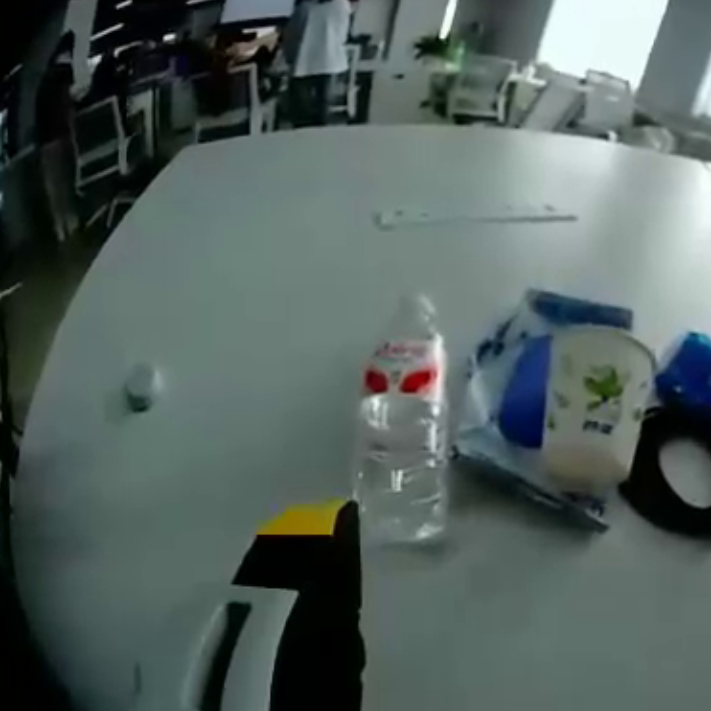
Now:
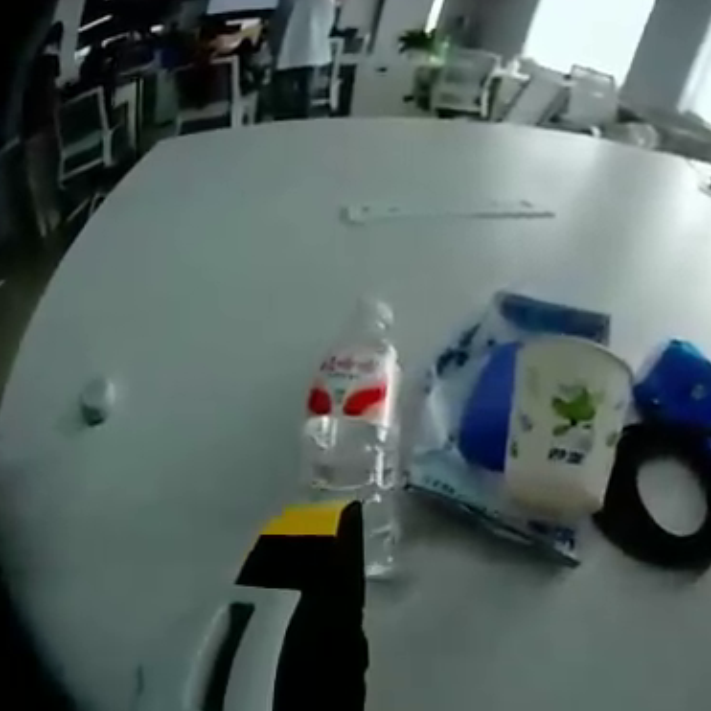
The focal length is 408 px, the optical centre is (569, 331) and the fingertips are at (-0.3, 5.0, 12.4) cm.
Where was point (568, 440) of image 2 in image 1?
[600, 414]
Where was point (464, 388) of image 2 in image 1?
[501, 374]
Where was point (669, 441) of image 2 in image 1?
[688, 426]
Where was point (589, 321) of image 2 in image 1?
[613, 315]
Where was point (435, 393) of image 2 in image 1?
[476, 379]
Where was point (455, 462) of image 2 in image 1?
[495, 439]
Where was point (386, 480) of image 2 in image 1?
[438, 450]
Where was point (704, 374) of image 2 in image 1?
out of view
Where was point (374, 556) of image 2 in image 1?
[424, 520]
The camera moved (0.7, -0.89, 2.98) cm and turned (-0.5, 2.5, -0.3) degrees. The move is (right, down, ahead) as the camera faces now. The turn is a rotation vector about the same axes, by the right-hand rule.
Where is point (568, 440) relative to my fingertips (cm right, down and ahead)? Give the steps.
Match in image 1: (600, 414)
Lens distortion: small
Without the rotation = (600, 414) rotated by (0.5, -2.5, 0.3) degrees = (582, 410)
Shift in y = 410 - 440 = -30 px
Pixels from centre = 410 - 331 = 79 px
Depth = (focal length · move down - pixels from centre · move ahead) / shift = (408 · (-0.89) - 79 · 2.98) / (-30) = (-363.12 - 235.42) / (-30) = -598.54 / (-30) = 20.0 cm
Right of the camera = (x - centre x) · depth / focal length = (568 - 569) · 20.0 / 408 = 0.0 cm
Down from the camera = (y - centre y) · depth / focal length = (440 - 331) · 20.0 / 408 = 5.3 cm
From the fingertips = (right, down, depth) - fingertips = (0.0, 5.3, 20.0) - (-0.3, 5.0, 12.4) = (0.3, 0.3, 7.6) cm
Between the fingers? no
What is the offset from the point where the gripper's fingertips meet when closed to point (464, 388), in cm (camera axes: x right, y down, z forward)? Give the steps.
Match in image 1: (501, 374)
Lens distortion: too large to triangulate
Depth ≈ 27.2 cm
Right of the camera ≈ -7.2 cm
Down from the camera ≈ 3.9 cm
From the fingertips = (right, down, depth) - fingertips = (-7.2, 3.9, 27.2) - (-0.3, 5.0, 12.4) = (-6.9, -1.1, 14.8) cm
Between the fingers? no
